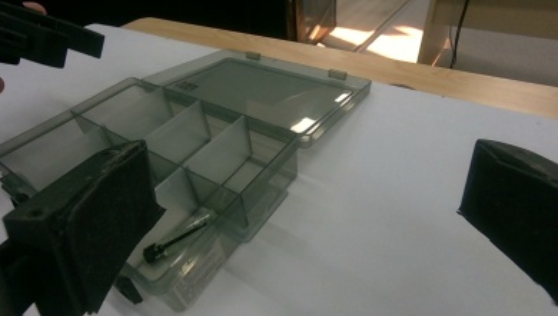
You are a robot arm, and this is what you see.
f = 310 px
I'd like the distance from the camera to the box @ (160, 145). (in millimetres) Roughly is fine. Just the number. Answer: 243
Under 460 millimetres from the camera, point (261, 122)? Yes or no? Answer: Yes
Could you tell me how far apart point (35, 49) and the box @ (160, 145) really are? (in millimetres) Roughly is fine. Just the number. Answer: 99
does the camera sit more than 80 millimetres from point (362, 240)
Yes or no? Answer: Yes
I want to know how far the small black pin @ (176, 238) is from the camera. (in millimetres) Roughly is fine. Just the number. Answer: 208
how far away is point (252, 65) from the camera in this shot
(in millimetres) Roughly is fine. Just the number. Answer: 389
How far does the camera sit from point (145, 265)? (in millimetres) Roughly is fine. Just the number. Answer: 198
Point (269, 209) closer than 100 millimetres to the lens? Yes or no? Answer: No
